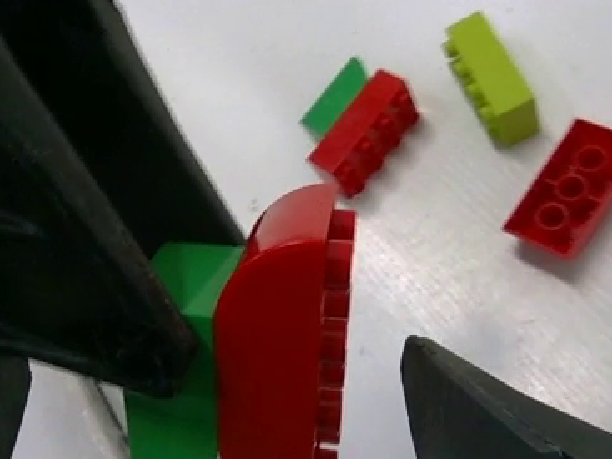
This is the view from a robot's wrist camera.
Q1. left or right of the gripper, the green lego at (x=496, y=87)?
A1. right

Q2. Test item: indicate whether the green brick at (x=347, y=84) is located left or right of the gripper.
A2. right

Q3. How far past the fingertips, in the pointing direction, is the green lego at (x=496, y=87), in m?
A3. 0.189

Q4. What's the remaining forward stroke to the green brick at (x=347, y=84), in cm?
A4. 22.5

